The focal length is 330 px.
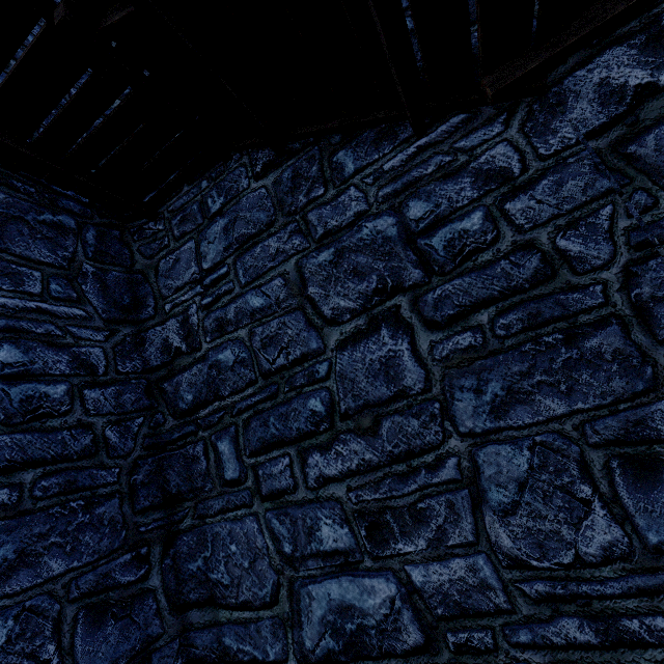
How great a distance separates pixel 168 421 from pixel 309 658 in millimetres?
2561

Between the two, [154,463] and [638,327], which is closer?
[638,327]

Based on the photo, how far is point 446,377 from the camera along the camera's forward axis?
255 cm

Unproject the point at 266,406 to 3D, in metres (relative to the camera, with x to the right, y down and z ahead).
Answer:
(-0.64, 0.73, 3.25)

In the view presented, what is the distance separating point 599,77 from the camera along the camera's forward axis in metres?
2.37

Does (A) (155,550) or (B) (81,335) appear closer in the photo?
(A) (155,550)

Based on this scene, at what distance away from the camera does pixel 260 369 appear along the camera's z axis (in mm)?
3336

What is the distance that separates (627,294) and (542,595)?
6.56 feet

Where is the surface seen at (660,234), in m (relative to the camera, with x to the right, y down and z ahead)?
(2.08, -0.61, 2.10)

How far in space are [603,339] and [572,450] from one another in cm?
75

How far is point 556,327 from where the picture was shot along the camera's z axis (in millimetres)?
2277

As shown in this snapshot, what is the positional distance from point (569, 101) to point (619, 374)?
1990 millimetres

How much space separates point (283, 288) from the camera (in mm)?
3350

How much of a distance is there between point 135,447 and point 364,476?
8.23ft

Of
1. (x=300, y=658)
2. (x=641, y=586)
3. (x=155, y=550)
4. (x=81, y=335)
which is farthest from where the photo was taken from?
(x=81, y=335)

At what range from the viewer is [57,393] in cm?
317

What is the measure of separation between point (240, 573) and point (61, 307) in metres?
3.25

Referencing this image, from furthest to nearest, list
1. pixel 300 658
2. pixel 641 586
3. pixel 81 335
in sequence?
pixel 81 335 > pixel 300 658 > pixel 641 586

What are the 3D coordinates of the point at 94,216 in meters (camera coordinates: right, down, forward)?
(-3.10, -1.51, 4.35)

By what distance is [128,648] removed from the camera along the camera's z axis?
2846 millimetres

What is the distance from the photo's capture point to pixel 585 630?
6.57 feet

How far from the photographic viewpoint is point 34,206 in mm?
3711

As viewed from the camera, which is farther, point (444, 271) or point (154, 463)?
point (154, 463)
